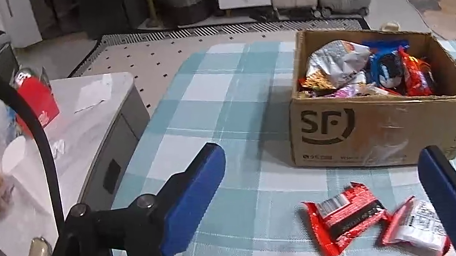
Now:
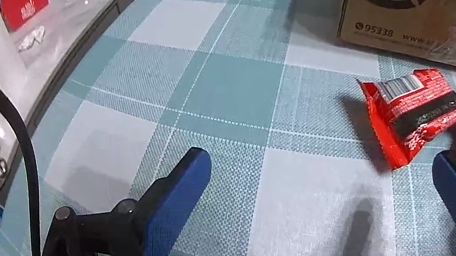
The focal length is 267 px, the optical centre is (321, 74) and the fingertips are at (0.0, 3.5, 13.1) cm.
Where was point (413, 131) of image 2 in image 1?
[340, 235]
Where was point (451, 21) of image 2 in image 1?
[374, 143]
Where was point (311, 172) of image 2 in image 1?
out of view
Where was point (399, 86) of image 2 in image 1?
[331, 206]
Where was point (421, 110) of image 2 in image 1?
[346, 221]
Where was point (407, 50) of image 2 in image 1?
[347, 164]
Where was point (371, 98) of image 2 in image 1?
[314, 214]
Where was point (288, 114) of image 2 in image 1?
[264, 227]
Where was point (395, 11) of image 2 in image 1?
[328, 145]
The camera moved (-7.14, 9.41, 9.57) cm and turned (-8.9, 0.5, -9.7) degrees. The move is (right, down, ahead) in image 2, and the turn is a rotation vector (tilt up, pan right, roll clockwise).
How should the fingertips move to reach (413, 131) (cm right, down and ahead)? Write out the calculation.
Same point in image 1: (340, 235)
Lens distortion: too large to triangulate
Depth ~ 17.5 cm
Right of the camera ~ 6.4 cm
Down from the camera ~ 4.0 cm
From the fingertips = (right, down, depth) - fingertips = (6.4, 4.0, 17.5) - (0.0, 3.5, 13.1) = (6.4, 0.5, 4.4) cm
Between the fingers? no
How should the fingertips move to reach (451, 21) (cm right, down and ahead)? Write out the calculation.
Same point in image 1: (374, 143)
Lens distortion: too large to triangulate
Depth ~ 22.6 cm
Right of the camera ~ 12.3 cm
Down from the camera ~ -5.0 cm
From the fingertips = (right, down, depth) - fingertips = (12.3, -5.0, 22.6) - (0.0, 3.5, 13.1) = (12.3, -8.5, 9.5) cm
Between the fingers? no
